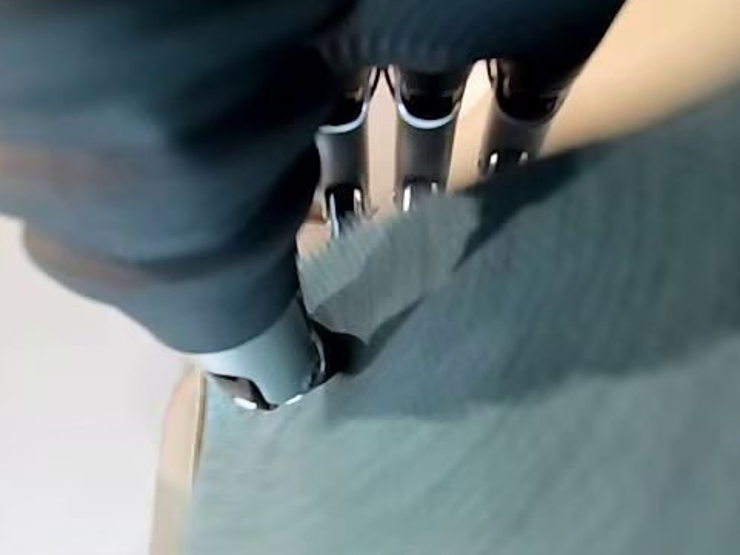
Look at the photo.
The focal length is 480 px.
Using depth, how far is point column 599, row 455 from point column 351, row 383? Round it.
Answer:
5 centimeters.
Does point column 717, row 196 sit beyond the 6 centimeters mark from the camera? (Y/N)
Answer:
Y.
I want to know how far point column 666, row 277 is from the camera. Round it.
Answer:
8 centimeters.
